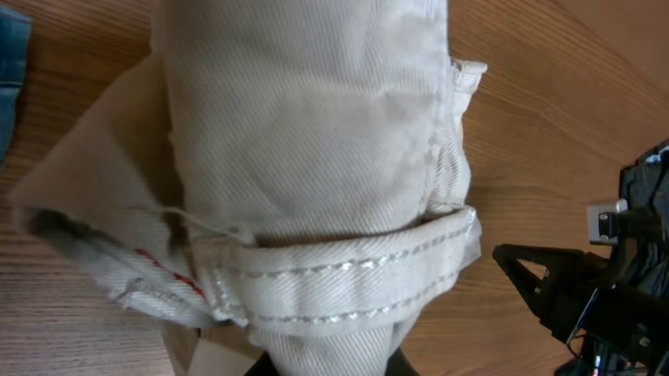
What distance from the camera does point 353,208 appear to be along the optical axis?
0.232ft

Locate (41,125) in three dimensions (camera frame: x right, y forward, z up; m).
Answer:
(-0.196, 0.223, 0.042)

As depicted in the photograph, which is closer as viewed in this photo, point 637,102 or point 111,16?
point 111,16

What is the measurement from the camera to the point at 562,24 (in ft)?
1.603

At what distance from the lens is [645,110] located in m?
0.659

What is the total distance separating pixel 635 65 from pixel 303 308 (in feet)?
2.665

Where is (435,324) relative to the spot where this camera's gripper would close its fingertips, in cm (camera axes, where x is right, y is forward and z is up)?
(13.2, 34.9, -14.4)

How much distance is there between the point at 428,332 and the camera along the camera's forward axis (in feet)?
1.444

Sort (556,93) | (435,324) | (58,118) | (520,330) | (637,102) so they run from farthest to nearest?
(637,102)
(520,330)
(556,93)
(435,324)
(58,118)

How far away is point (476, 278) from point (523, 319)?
161mm

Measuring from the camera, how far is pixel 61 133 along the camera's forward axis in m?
0.229

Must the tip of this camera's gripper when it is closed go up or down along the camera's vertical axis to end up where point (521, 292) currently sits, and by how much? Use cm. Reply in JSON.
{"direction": "down", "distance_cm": 7.7}

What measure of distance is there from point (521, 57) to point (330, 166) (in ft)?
1.608

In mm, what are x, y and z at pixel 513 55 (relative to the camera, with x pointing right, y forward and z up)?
(236, 446, 177)

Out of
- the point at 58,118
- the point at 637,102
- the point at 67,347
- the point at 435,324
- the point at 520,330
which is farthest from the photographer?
the point at 637,102

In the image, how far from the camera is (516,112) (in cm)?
46.6

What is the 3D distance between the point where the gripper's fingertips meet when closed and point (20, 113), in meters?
0.251

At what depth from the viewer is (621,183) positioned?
0.653 meters

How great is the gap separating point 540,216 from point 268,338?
0.573m

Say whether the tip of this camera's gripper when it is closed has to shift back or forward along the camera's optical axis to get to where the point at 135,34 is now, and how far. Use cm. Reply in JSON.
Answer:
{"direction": "forward", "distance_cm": 14.6}

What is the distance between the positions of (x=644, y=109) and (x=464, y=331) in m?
0.580

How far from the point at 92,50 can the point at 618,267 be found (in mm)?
452

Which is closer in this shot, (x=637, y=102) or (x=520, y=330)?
(x=520, y=330)

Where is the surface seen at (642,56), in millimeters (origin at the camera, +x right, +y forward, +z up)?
(564, 619, 243)

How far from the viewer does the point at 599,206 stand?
0.308m

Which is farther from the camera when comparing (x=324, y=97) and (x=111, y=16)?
(x=111, y=16)

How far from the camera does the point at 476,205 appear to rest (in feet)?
1.479
